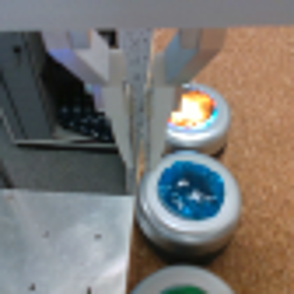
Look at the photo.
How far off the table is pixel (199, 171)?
0.044 m.

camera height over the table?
0.237 m.

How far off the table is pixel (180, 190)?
0.045 m.

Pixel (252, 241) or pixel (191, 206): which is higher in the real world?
Pixel (191, 206).

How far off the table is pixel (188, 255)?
0.017 m.

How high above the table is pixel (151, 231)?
0.026 m.

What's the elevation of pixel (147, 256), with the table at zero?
0.000 m.

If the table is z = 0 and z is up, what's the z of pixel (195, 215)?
0.040 m.

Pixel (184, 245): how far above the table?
0.029 m.

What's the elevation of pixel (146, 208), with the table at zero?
0.038 m.

